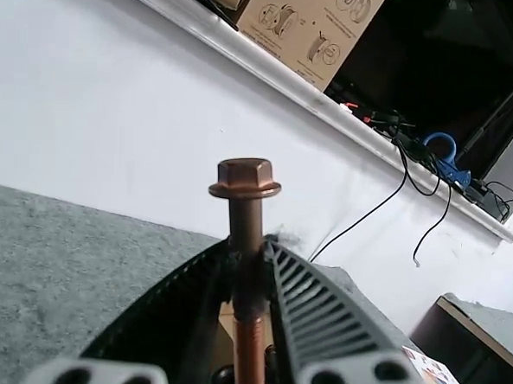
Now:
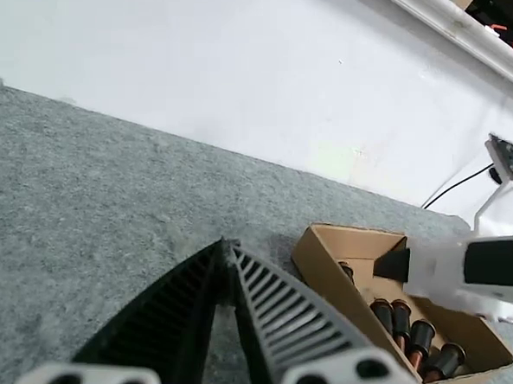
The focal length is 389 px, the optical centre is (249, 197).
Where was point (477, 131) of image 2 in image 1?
[345, 191]
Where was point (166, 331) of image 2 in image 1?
on the gripper
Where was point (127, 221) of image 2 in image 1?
out of view
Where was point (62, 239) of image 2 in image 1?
out of view
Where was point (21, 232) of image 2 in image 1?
out of view
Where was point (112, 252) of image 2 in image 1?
out of view
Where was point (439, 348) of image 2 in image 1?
hidden
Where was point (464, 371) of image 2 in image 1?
hidden
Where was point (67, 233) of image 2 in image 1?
out of view
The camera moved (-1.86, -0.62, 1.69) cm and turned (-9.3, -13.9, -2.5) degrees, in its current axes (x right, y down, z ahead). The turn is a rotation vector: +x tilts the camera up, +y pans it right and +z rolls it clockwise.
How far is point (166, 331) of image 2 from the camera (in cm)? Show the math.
Same point in image 1: it moves with the camera, so can't triangulate
Depth by eye ≈ 9.2 cm
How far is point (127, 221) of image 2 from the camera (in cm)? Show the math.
Same point in image 1: out of view, so can't triangulate
Depth by eye ≈ 30.7 cm
